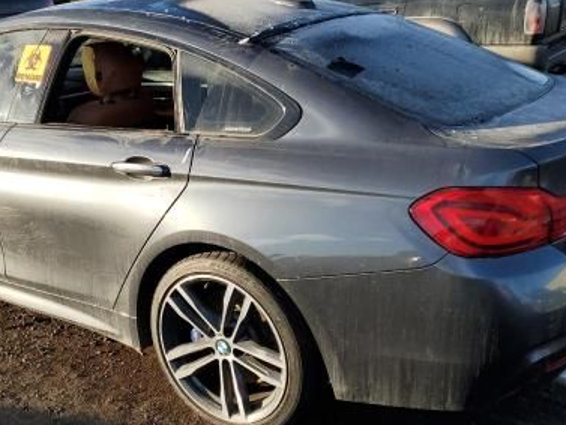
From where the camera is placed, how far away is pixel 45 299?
3.47 m

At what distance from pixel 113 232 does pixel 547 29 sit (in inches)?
248

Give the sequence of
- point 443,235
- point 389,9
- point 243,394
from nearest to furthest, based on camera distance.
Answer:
1. point 443,235
2. point 243,394
3. point 389,9

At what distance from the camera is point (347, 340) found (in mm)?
2664

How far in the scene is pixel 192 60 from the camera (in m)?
3.05

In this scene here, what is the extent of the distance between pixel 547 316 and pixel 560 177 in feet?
1.44

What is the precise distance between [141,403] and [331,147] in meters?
1.39

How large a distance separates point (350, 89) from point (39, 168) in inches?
54.5

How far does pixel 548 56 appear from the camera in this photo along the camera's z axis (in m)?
8.18

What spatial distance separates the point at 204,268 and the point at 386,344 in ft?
2.36

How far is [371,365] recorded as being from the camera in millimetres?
2661

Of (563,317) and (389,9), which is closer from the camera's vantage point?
(563,317)

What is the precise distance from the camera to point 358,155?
2.65m

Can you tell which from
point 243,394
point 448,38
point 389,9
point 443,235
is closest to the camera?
point 443,235

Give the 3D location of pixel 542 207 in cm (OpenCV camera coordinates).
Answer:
(80, -1, 253)

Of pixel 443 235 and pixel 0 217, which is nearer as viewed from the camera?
pixel 443 235

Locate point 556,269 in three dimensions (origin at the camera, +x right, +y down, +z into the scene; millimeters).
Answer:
(863, 184, 2573)

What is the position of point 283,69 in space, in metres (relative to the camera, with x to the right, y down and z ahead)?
(0.00, -0.52, 2.90)

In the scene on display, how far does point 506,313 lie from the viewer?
248 cm

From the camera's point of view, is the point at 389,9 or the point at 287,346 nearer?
the point at 287,346

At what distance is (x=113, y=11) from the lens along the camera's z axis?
3401mm

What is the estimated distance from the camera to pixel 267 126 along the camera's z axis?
2852 millimetres

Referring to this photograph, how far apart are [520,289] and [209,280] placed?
1086 mm
